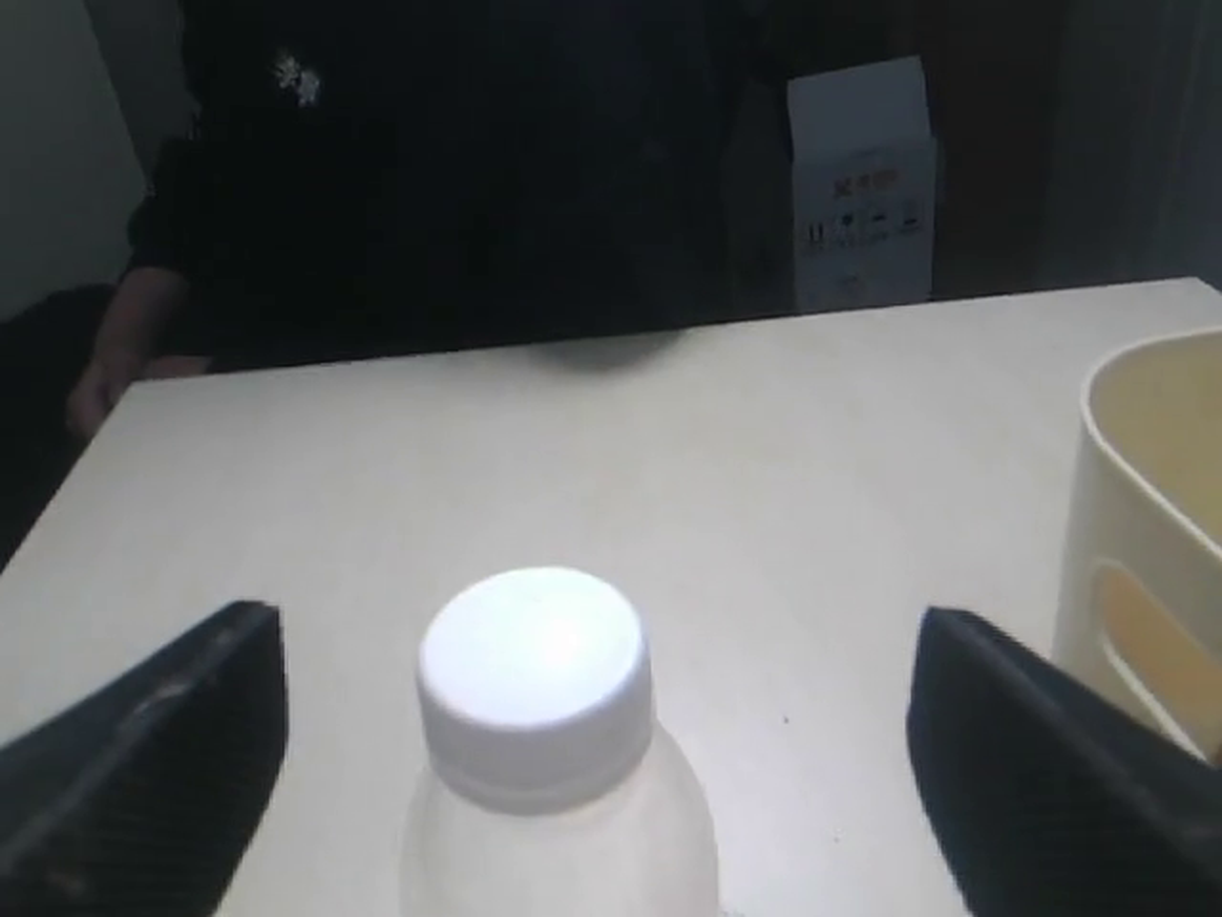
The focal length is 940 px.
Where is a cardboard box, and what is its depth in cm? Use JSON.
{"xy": [863, 138], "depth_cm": 130.7}
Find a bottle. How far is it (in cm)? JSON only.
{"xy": [558, 807], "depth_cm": 15.8}
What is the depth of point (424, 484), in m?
0.494
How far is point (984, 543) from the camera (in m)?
0.421
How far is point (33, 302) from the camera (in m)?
0.963
